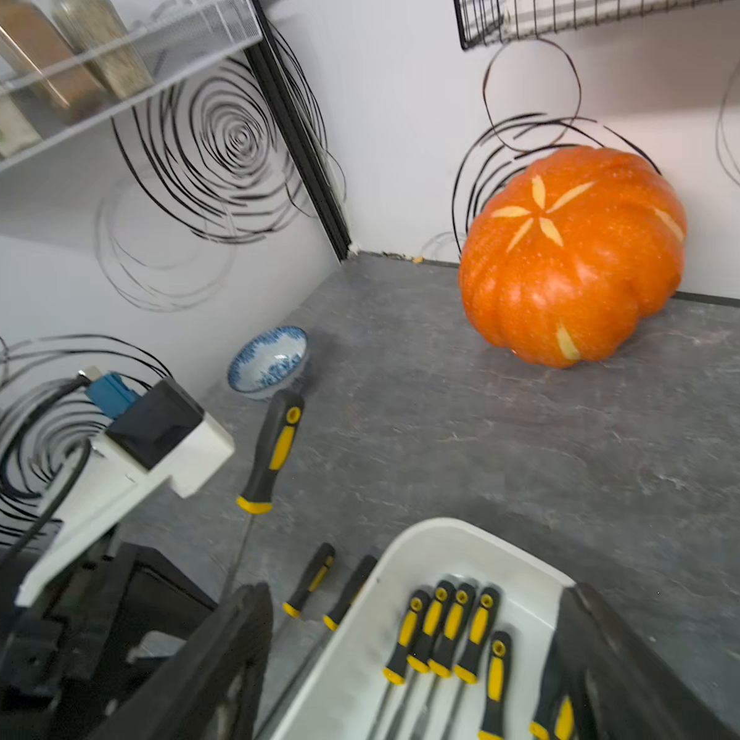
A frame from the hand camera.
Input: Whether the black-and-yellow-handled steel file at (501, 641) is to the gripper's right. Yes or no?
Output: yes
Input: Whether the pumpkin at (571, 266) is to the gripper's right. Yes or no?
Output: yes
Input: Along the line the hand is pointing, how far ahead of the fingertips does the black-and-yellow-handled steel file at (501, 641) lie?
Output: ~0.121 m
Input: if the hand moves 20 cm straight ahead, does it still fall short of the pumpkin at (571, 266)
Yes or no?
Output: yes
